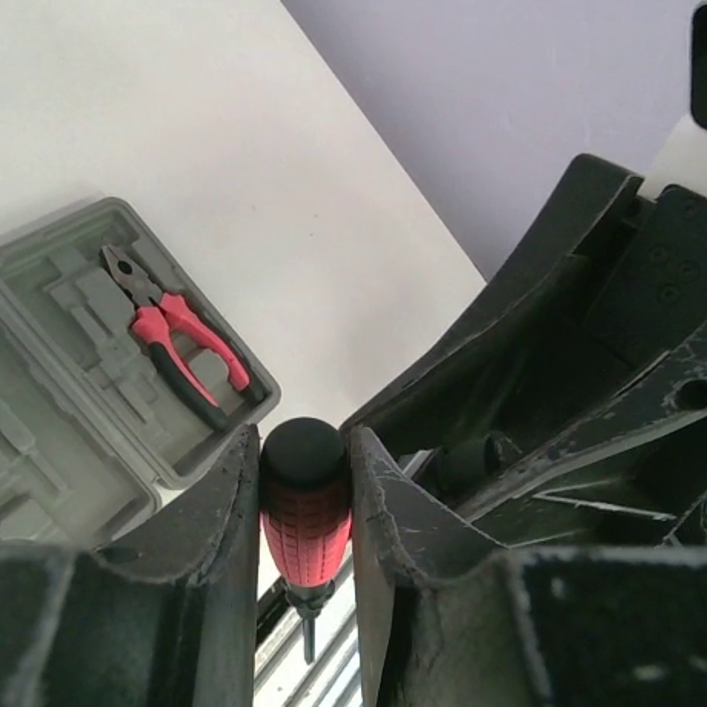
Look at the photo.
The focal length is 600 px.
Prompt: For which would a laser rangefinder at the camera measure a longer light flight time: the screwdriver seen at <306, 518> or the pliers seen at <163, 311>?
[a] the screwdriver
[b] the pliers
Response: b

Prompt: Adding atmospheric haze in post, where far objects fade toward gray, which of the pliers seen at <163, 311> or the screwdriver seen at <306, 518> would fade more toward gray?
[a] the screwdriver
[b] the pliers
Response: b

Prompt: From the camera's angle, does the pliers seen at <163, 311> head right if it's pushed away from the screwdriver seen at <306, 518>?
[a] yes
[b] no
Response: b

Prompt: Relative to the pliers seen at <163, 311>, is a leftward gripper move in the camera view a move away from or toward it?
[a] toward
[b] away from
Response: a

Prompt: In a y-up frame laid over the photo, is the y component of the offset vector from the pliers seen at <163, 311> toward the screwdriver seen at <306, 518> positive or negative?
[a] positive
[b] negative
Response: b

